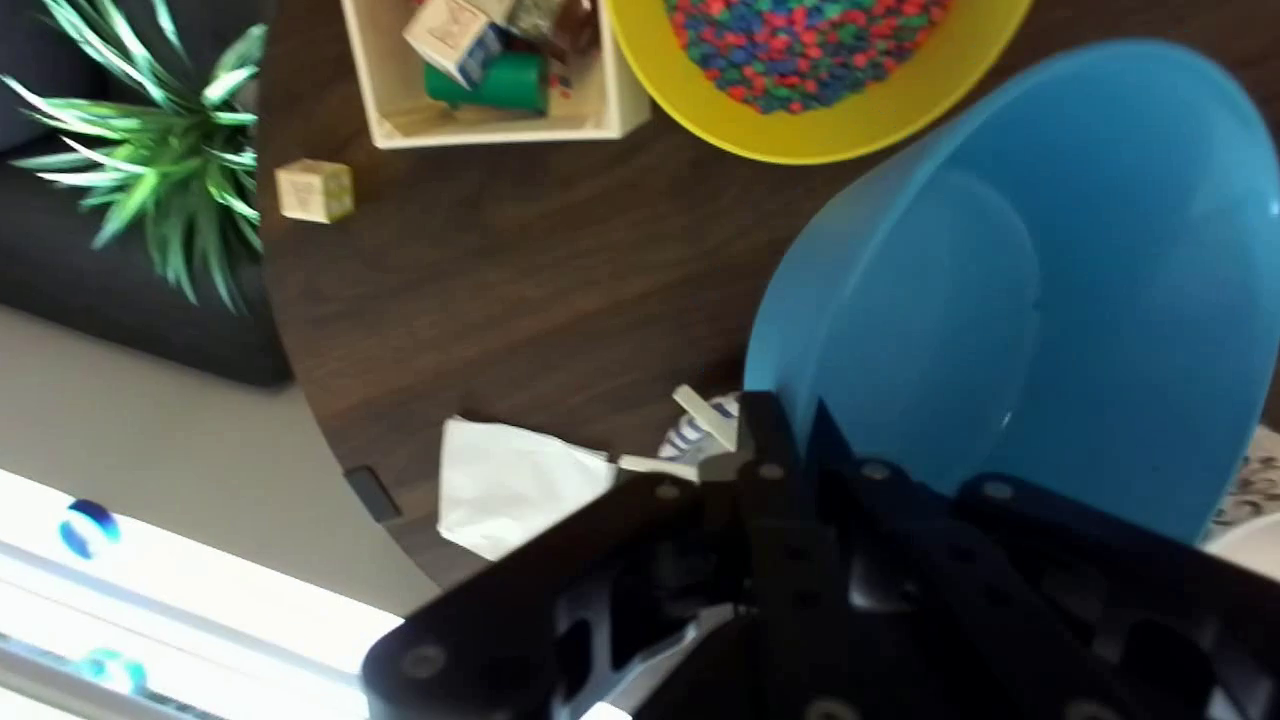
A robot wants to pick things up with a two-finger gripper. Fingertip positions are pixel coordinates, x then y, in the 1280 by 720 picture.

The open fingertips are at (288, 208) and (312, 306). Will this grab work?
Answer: No

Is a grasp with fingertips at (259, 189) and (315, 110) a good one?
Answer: No

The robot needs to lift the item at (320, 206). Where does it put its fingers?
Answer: [[294, 225], [352, 150]]

